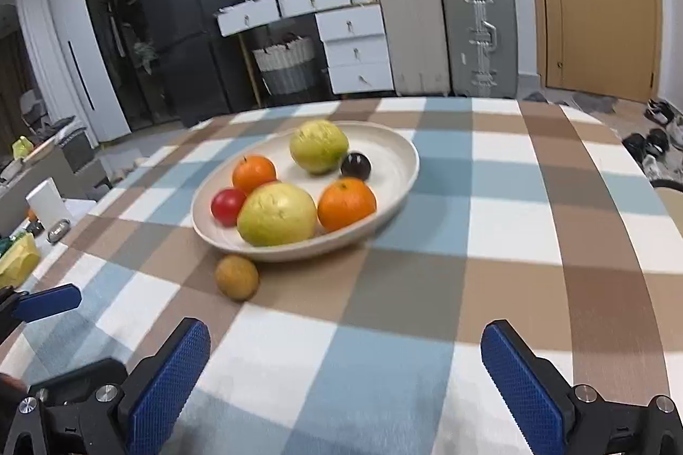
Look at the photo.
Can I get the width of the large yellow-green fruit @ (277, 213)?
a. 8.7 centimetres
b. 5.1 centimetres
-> b
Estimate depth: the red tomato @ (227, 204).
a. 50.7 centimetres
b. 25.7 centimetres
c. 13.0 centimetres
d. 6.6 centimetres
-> b
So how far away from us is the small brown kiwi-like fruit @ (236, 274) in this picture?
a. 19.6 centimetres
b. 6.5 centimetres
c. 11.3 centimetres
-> a
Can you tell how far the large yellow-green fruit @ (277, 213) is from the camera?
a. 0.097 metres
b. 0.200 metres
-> b
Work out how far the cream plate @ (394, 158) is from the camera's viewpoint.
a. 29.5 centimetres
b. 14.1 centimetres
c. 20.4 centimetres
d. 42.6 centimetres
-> a
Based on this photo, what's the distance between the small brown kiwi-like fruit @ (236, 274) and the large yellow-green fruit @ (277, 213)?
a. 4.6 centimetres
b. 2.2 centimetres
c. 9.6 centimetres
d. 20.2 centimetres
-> a
